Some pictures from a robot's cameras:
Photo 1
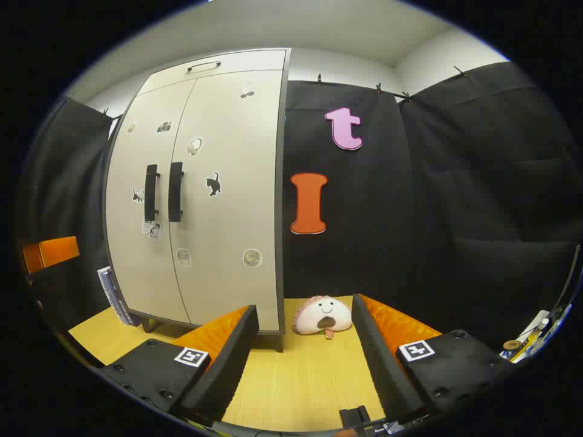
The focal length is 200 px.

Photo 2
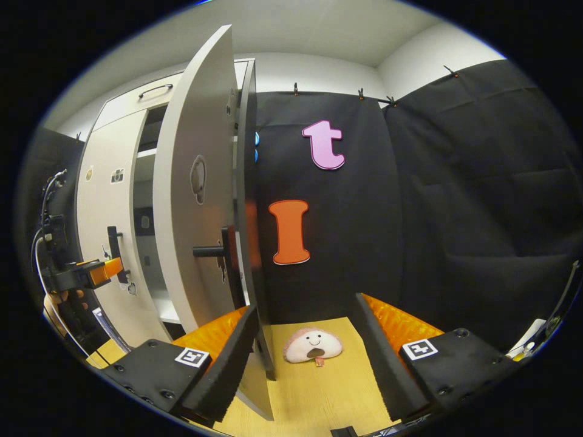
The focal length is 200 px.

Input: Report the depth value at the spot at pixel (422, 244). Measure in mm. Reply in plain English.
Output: That's 847 mm.
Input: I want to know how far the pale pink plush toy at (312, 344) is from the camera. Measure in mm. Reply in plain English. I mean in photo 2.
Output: Roughly 480 mm from the viewpoint.
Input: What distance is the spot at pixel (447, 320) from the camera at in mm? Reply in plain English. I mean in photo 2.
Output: That's 650 mm.
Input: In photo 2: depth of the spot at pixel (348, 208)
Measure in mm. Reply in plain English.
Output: It's 836 mm away.
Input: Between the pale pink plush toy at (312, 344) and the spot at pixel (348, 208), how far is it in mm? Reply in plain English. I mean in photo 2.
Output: Somewhere around 636 mm.
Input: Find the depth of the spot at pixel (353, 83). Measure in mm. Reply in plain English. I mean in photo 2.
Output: The spot at pixel (353, 83) sits about 941 mm away.
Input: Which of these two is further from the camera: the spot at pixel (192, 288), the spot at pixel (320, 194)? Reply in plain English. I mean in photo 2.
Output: The spot at pixel (320, 194), it's more distant.
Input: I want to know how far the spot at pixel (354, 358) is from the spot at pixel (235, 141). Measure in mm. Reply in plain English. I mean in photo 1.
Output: It comes to 776 mm.
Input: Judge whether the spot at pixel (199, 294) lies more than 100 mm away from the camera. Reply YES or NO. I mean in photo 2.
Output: YES.
